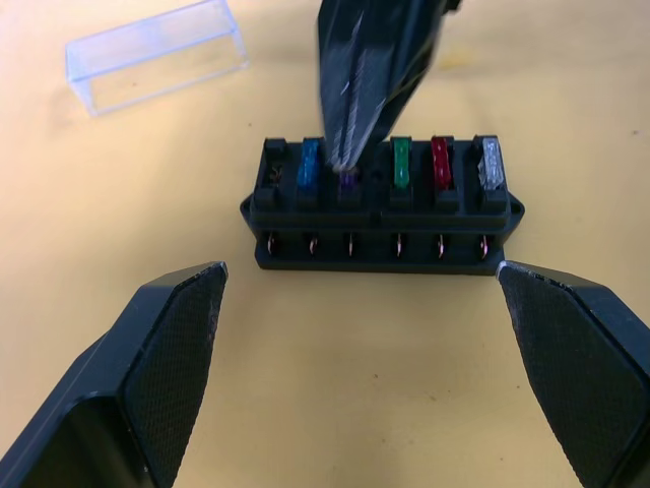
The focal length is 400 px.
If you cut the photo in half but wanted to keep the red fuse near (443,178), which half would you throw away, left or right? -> left
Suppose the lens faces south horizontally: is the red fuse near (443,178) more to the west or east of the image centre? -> west
